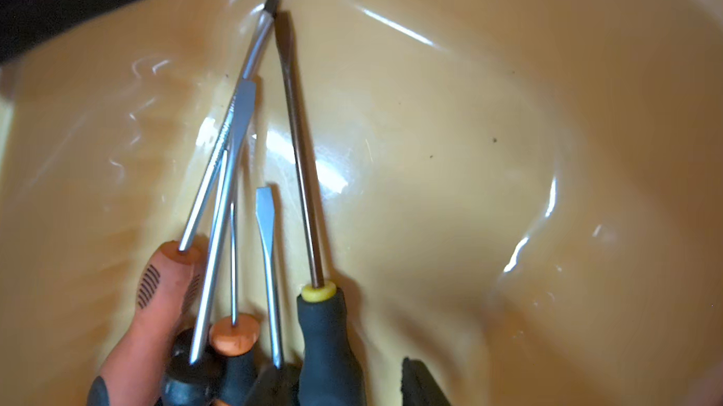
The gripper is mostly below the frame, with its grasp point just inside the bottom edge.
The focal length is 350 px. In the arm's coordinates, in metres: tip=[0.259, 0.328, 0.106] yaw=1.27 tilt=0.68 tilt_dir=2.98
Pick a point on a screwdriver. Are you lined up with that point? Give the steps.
Screwdriver: at (324, 326)
Going straight down, the gripper lands at: (357, 350)
Offset right in the picture ≈ -0.012 m
Offset up in the picture ≈ 0.009 m
Picture right, in the arm's axes = (cos(yaw), sin(yaw)) = (cos(1.27), sin(1.27)) = (0.296, 0.955)
Picture up, in the arm's axes = (-sin(yaw), cos(yaw)) = (-0.955, 0.296)
Move = offset right · picture right + offset up · picture up = -0.012 · (0.296, 0.955) + 0.009 · (-0.955, 0.296) = (-0.012, -0.009) m
Goal = tip + move = (0.259, 0.328) + (-0.012, -0.009) = (0.247, 0.319) m
Length of the move = √((-0.012)² + (-0.009)²) = 0.015 m
Lined up (within 0.02 m)? 0.015 < 0.02, so yes
